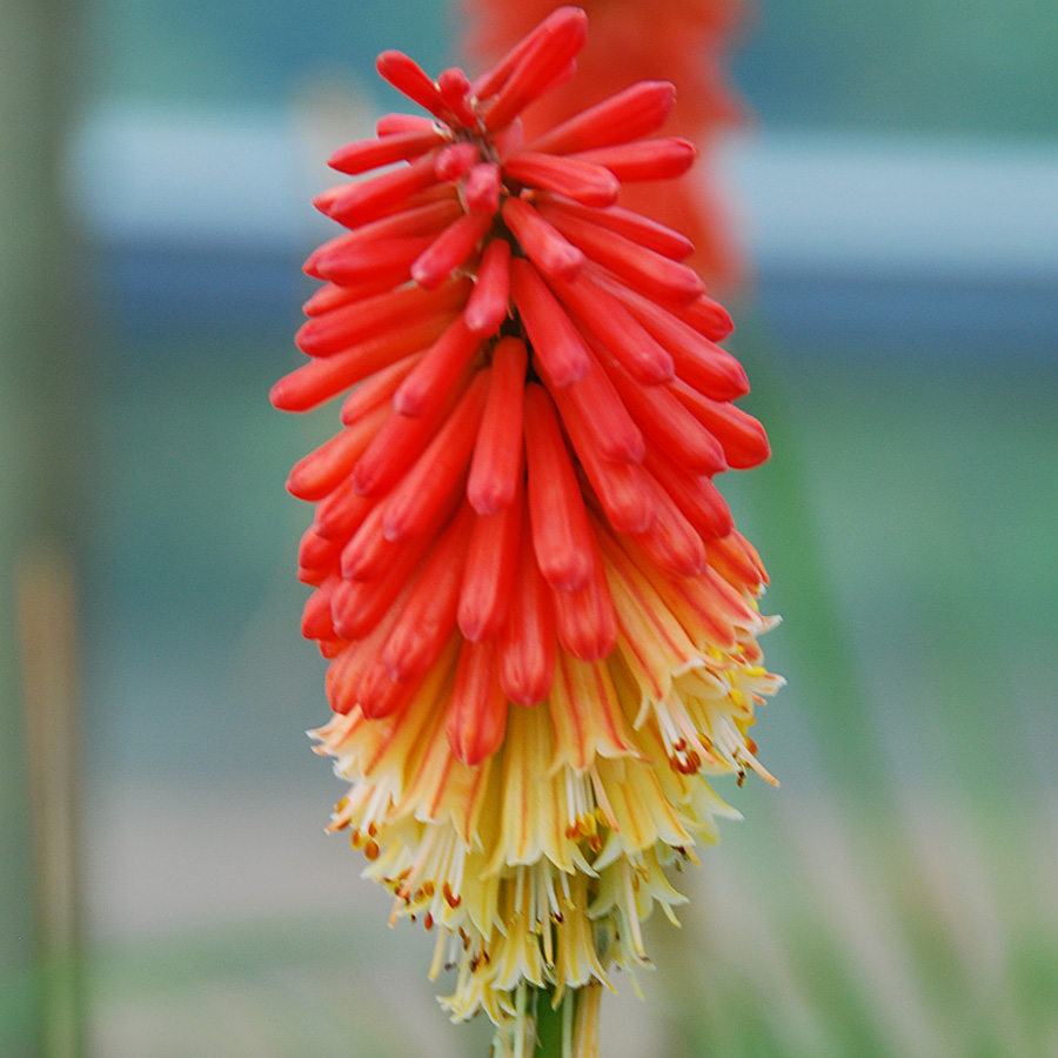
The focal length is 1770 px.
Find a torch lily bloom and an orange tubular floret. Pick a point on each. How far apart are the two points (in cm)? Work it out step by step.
Torch lily bloom: pixel (526, 529), depth ≈ 26.8 cm
Orange tubular floret: pixel (555, 497), depth ≈ 25.3 cm
Difference across the image ≈ 0.6 cm
Depth difference = 26.8 - 25.3 = 1.5 cm
Distance = sqrt(difference across the image^2 + depth difference^2) = sqrt(0.6^2 + 1.5^2) = 1.6 cm
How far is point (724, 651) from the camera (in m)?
0.260
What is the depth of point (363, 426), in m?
0.263
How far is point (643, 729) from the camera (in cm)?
26.9
